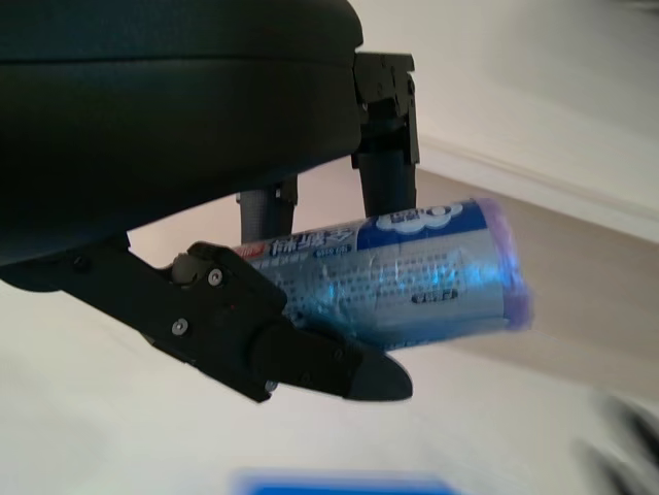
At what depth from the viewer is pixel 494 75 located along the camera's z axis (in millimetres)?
444

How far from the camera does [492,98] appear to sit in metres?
0.451
